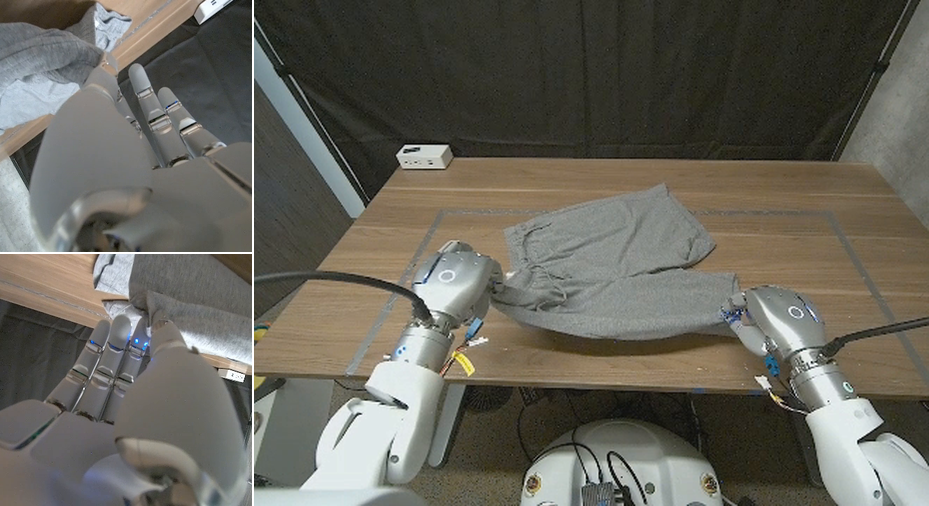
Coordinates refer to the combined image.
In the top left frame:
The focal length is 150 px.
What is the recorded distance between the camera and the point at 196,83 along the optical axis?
0.710 m

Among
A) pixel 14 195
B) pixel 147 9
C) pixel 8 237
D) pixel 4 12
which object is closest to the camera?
pixel 4 12

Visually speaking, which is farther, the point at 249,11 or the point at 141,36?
the point at 249,11

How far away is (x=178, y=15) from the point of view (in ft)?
1.939

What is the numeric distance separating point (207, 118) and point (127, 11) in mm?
532

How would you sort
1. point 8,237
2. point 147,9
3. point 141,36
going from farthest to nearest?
point 8,237, point 141,36, point 147,9

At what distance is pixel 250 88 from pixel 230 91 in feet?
0.226

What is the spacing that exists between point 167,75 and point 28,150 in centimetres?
88.5

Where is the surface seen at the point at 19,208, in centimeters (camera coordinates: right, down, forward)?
(-70.6, 50.0, 92.1)

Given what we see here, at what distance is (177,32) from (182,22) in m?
0.036

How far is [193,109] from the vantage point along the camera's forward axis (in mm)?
722

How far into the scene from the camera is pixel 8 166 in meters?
0.967

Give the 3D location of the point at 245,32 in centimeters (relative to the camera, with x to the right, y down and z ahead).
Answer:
(44.5, -32.4, 66.7)

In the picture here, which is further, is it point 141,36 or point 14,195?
point 14,195

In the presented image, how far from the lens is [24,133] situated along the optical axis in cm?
70.1

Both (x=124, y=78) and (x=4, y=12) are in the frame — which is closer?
(x=4, y=12)

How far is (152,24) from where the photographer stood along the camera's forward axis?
20.37 inches

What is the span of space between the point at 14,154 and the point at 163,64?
3.304 feet

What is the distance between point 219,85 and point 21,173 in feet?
3.883

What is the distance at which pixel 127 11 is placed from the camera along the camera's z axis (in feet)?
1.198

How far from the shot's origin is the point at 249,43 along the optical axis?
2.192 feet

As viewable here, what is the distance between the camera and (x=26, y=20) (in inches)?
8.53

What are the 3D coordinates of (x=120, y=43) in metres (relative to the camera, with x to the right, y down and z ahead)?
(-0.020, -0.232, 0.490)
